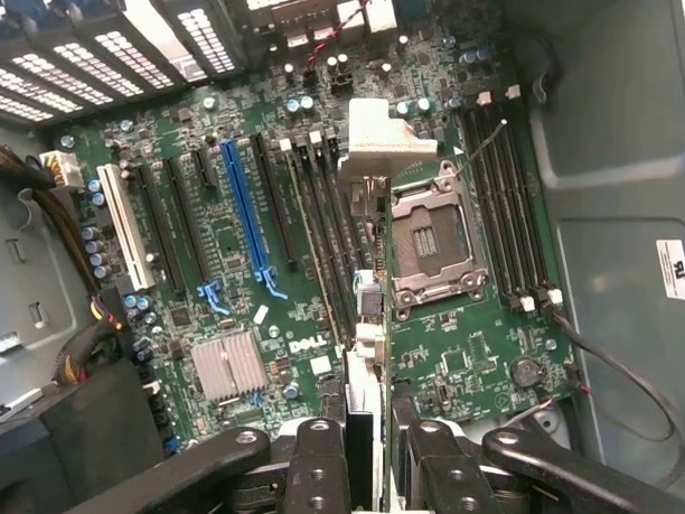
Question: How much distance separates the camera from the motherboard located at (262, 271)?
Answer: 30.2 centimetres

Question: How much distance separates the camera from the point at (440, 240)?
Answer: 31.4 centimetres

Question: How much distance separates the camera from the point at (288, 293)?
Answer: 31.5 centimetres

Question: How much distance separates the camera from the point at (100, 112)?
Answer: 29.8 centimetres

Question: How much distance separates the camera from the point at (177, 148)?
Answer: 30.3 centimetres

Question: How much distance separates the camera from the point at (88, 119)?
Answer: 29.9 centimetres

